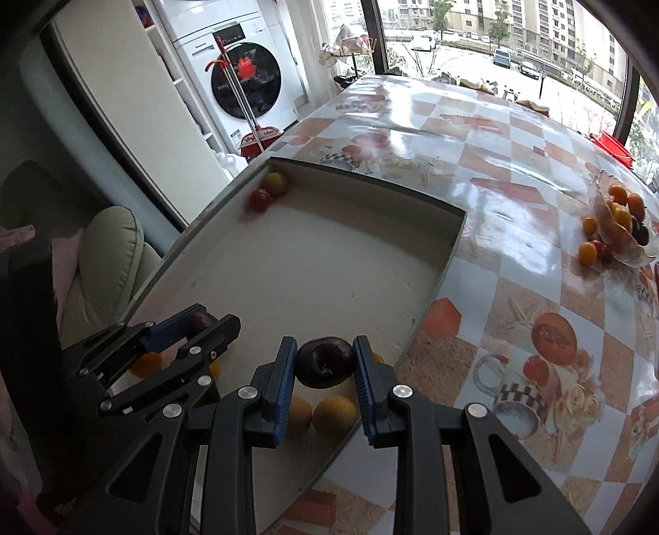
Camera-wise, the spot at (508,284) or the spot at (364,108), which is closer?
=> the spot at (508,284)
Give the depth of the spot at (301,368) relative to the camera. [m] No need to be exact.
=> about 0.11 meters
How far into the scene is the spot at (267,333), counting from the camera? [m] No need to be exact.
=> about 0.19 meters
